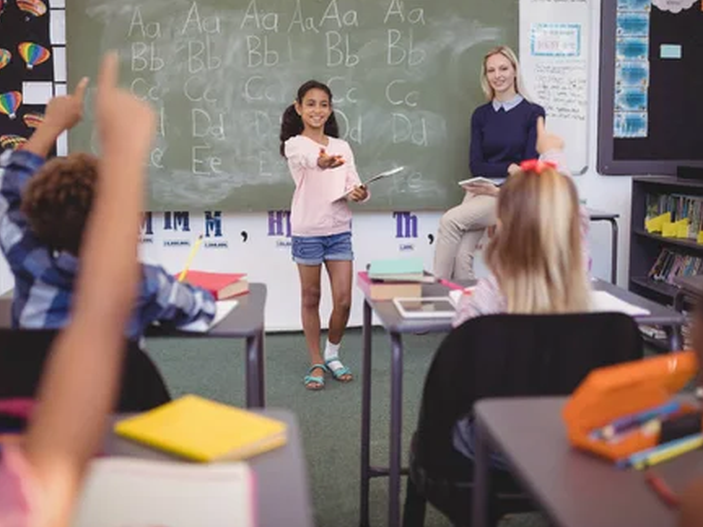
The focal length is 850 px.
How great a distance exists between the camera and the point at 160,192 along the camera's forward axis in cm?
475

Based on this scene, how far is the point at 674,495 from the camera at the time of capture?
102 cm

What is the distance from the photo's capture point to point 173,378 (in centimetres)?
415

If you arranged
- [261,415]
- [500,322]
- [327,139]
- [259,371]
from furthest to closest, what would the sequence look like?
[327,139], [259,371], [500,322], [261,415]

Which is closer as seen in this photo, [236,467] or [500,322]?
[236,467]

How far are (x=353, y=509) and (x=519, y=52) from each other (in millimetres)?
3091

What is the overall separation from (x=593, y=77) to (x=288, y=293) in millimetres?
2177

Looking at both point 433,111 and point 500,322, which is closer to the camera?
point 500,322

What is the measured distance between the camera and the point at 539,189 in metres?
1.81

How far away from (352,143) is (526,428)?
3.68m

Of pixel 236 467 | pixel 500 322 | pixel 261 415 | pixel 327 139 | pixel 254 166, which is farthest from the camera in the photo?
pixel 254 166

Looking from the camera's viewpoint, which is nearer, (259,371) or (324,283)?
(259,371)

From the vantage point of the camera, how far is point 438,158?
191 inches

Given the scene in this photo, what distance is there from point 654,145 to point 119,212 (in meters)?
4.73

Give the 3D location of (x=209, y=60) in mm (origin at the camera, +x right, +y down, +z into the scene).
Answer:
(-781, -1111, 4651)

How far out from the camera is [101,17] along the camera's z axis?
14.9 ft

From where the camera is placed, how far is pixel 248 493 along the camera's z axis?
3.18ft

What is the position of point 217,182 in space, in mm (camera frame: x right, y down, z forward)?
(-750, -450, 4757)

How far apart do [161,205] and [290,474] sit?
387 centimetres

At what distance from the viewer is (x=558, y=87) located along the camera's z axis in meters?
4.93

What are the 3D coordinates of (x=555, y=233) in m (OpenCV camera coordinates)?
(0.43, -0.06, 1.81)

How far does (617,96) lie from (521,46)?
0.65 meters

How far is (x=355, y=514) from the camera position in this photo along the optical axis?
2.64 metres
